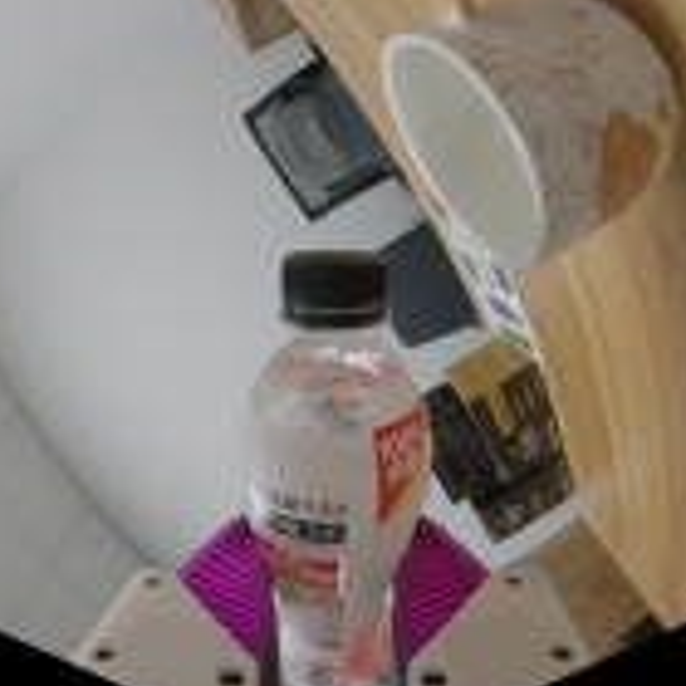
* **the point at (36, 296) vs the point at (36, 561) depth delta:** 0.28m.
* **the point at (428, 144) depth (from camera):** 0.16m.
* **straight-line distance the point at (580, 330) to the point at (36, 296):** 2.06m.
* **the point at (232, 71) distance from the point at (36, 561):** 2.22m.
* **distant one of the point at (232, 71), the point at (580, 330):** The point at (232, 71).
